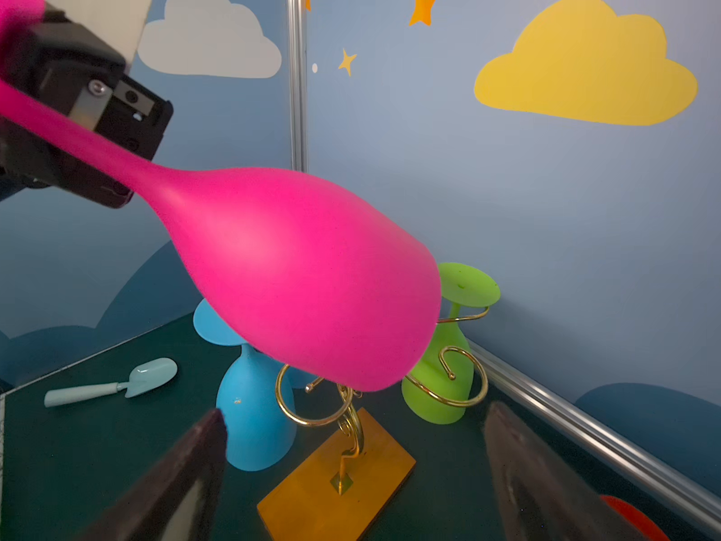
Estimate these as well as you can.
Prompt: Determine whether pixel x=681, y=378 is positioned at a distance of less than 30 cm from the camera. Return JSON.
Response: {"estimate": false}

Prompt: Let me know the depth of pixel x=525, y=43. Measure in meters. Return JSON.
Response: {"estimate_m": 0.419}

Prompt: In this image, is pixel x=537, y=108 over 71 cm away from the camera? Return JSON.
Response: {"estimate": false}

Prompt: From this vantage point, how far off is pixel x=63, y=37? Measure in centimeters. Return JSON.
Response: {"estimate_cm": 11.5}

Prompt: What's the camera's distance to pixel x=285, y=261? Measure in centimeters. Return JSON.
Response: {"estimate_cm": 10.2}

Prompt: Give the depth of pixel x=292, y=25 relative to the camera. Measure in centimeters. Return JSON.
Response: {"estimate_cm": 69.3}

